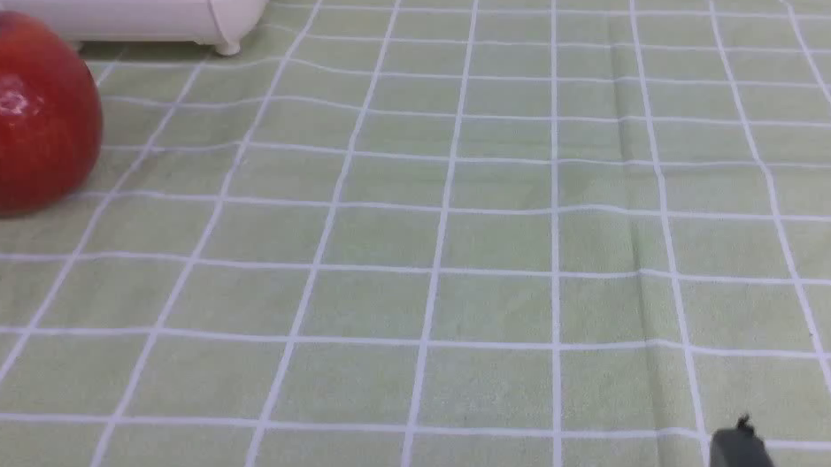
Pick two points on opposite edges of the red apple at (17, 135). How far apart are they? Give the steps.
Actual size ≈ 7.9 cm
Edges: (17, 12), (17, 214)
Size in pixels = 214 − 12 = 202 px
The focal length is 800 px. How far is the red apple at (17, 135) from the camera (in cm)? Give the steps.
Distance = focal length × actual size / size in pixels = 800 × 7.9 / 202 = 31.3 cm
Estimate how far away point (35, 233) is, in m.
0.328
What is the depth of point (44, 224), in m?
0.332
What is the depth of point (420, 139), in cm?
38.4
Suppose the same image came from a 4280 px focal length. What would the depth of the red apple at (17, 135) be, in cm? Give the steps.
Distance = focal length × actual size / size in pixels = 4280 × 7.9 / 202 = 167.4 cm
